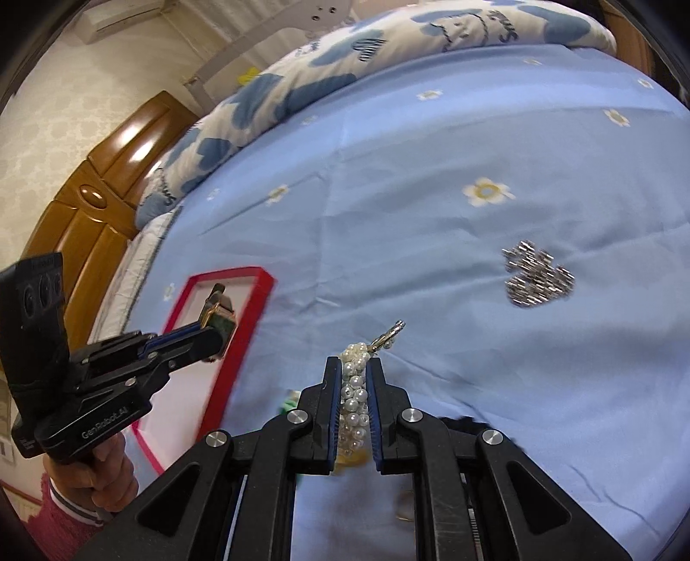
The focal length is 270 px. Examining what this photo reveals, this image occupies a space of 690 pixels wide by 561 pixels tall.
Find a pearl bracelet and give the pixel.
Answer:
(355, 406)

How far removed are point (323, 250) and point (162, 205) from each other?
920 mm

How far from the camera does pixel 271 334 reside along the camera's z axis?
26.8 cm

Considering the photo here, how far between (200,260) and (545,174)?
22.06 inches

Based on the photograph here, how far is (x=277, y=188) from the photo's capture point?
43.2cm

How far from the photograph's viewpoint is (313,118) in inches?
22.05

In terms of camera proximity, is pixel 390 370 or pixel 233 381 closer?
pixel 390 370

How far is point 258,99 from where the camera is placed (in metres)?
0.619

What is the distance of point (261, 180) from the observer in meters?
0.490

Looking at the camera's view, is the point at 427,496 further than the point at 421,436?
No

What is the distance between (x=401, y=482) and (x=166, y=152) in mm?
1687

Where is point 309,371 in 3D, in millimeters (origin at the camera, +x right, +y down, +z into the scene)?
(-36, 65, 223)

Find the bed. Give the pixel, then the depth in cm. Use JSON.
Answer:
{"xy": [431, 216], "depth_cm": 24.1}

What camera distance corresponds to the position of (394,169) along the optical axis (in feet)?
0.988

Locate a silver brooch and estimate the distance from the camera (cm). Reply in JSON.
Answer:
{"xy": [537, 281], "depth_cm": 16.6}

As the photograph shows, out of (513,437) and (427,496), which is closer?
(427,496)

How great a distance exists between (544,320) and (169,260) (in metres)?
0.748

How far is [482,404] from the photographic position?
14.6 centimetres

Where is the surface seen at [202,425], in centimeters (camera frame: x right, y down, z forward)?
(-14.8, 12.8, 21.1)

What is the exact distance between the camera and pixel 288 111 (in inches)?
25.34
